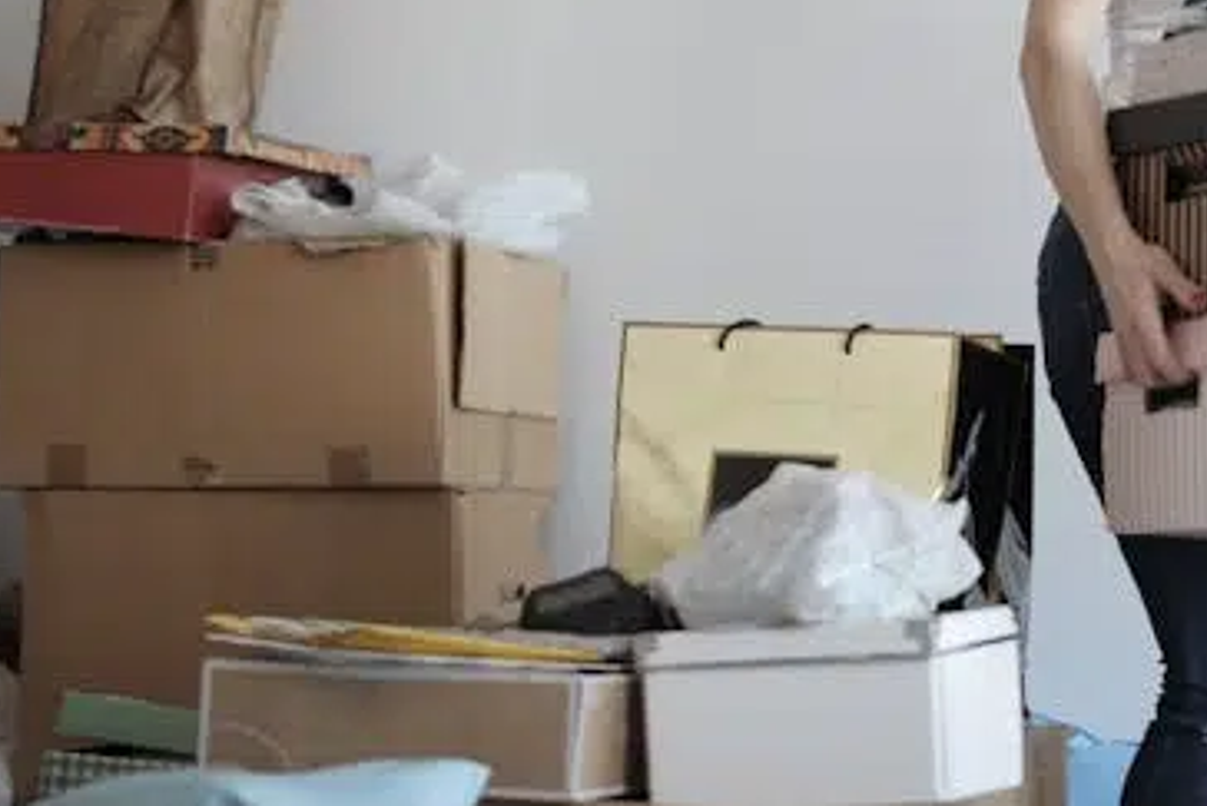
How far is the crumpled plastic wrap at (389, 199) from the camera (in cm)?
275.0
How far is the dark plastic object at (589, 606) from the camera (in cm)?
207.2
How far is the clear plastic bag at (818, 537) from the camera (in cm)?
199.1
